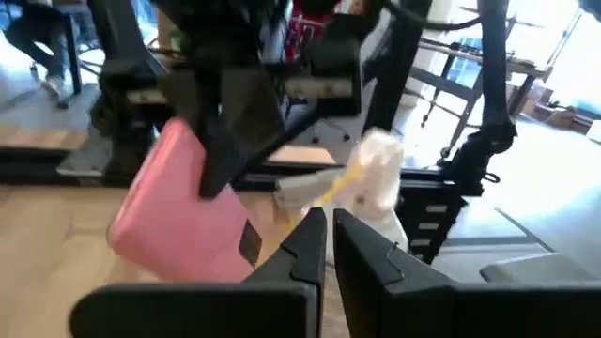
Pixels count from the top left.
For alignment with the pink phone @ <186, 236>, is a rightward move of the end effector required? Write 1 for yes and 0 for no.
0

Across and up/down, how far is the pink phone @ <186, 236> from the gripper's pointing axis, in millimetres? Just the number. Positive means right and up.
-74, -34

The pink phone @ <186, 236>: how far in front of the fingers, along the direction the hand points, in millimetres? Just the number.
46

